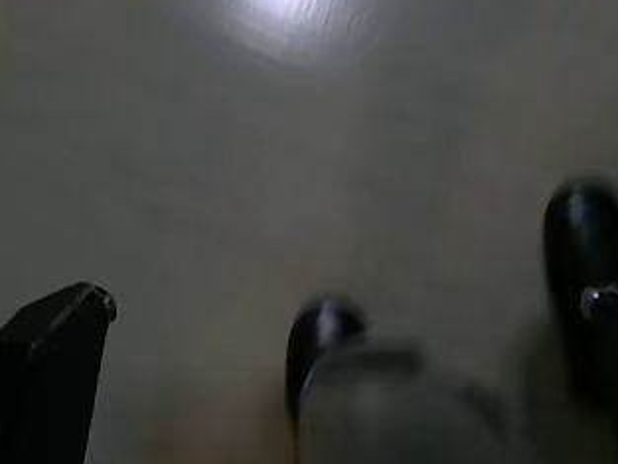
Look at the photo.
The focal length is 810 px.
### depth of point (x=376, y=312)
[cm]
Looks like 64.2cm.

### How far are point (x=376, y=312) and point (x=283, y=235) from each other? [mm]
roughly 95mm

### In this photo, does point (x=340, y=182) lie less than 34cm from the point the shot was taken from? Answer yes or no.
No

